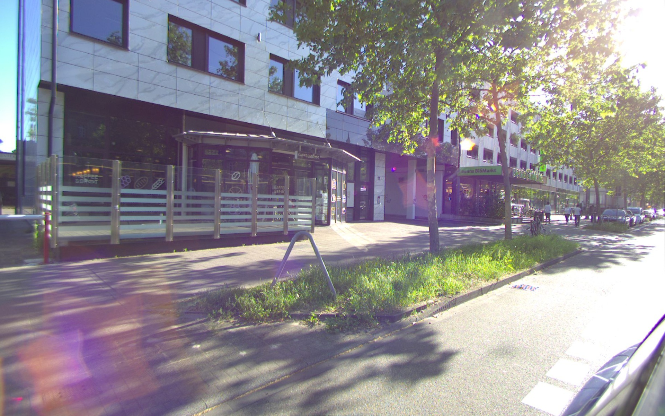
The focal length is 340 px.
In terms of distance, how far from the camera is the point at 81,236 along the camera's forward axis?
7.31 m

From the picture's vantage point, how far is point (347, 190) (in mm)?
18348

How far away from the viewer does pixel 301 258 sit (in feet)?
26.7

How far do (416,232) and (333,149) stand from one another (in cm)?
513

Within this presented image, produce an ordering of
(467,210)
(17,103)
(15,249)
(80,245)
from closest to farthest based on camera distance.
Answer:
(80,245)
(15,249)
(17,103)
(467,210)

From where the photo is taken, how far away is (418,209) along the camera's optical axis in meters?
29.2

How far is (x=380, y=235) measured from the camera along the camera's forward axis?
1341cm

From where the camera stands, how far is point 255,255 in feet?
27.5

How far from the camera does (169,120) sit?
515 inches

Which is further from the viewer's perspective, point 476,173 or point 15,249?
point 476,173

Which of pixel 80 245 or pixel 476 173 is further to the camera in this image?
pixel 476 173

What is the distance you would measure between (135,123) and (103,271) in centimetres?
857

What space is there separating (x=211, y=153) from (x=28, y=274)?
7.64 meters

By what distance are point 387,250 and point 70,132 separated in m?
11.0

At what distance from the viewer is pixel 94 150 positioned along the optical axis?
1142cm

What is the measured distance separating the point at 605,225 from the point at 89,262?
28.3m

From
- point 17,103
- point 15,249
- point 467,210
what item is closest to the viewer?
point 15,249

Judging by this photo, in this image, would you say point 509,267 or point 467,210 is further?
point 467,210

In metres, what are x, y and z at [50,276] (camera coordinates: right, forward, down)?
(-4.71, 5.83, 1.19)

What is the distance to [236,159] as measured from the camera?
1328cm

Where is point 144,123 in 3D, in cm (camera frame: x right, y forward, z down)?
(-697, 1307, -294)

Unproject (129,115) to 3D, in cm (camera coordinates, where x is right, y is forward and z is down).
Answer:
(-704, 1218, -300)

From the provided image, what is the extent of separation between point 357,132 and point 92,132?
11922 millimetres
